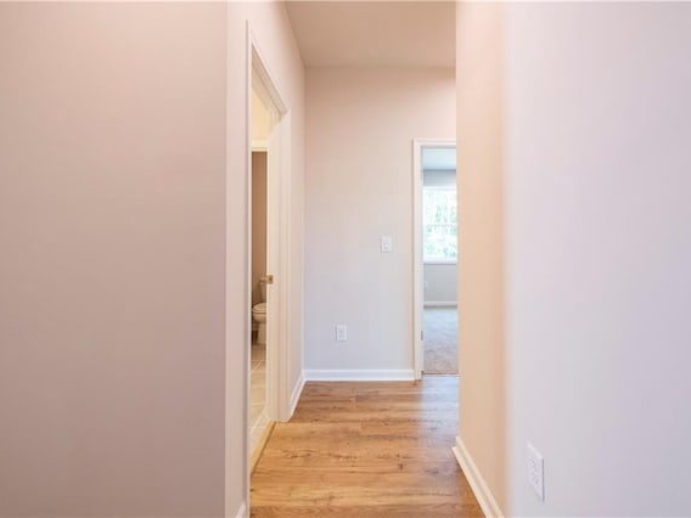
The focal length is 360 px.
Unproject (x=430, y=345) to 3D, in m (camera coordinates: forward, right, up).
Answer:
(3.99, 0.95, -0.97)

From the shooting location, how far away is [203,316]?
1.17m

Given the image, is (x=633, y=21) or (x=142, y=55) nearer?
(x=633, y=21)

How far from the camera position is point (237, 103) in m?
1.30

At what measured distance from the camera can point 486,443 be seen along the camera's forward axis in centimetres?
144

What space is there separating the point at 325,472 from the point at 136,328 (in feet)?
3.61

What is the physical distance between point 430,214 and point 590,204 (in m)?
6.21

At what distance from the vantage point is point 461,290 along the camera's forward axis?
1.72m

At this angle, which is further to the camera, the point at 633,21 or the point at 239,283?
the point at 239,283

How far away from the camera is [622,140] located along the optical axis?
0.71 meters

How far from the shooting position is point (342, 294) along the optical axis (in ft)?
9.60

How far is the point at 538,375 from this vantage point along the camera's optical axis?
105 cm

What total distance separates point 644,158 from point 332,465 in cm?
174

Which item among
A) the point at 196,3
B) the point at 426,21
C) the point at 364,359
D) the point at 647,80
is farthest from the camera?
the point at 364,359

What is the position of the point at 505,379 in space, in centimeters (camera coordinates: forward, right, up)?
(126, 57, -43)

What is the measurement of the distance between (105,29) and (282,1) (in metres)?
1.24

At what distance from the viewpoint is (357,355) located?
292 centimetres

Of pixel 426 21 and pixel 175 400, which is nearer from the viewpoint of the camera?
pixel 175 400

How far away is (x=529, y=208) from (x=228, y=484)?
51.9 inches

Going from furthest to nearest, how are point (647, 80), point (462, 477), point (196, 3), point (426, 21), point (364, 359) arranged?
1. point (364, 359)
2. point (426, 21)
3. point (462, 477)
4. point (196, 3)
5. point (647, 80)

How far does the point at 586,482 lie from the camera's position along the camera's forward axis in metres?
0.83

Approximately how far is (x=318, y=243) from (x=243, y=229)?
1.57 m

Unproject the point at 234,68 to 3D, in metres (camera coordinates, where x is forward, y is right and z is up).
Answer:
(1.26, -0.38, 0.66)
